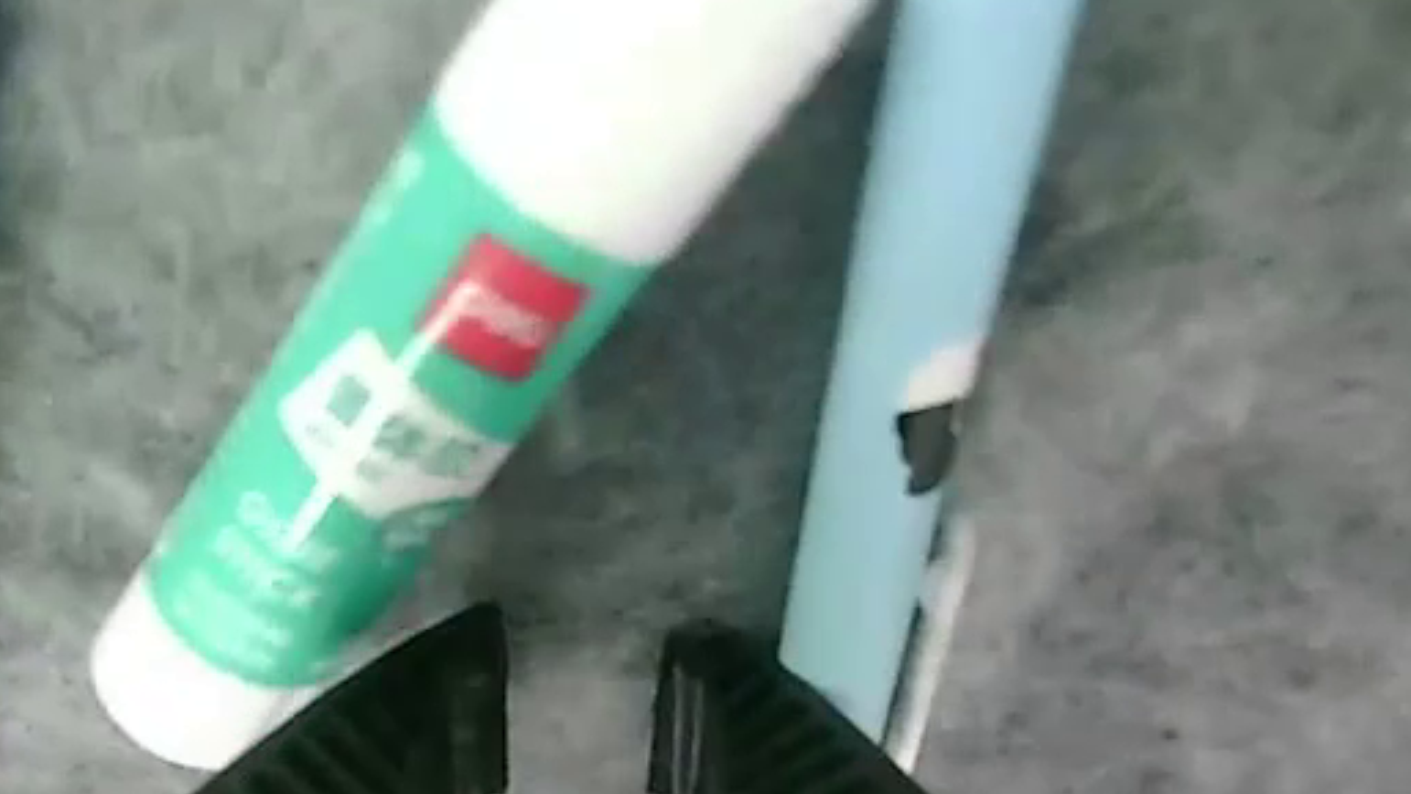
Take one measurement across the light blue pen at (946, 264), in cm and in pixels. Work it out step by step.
Actual span ≈ 1.1 cm
Endpoints: (853, 244), (1003, 277)
Span in the image = √((1003 - 853)² + (277 - 244)²) = 154 px
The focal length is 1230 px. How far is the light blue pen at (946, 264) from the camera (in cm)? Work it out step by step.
Depth = focal length × actual span / span in the image = 1230 × 1.1 / 154 = 8.8 cm
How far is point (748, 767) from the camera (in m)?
0.101
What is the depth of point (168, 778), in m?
0.132
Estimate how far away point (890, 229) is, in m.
0.089
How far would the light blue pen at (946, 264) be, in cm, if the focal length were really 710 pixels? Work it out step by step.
Depth = focal length × actual span / span in the image = 710 × 1.1 / 154 = 5.1 cm
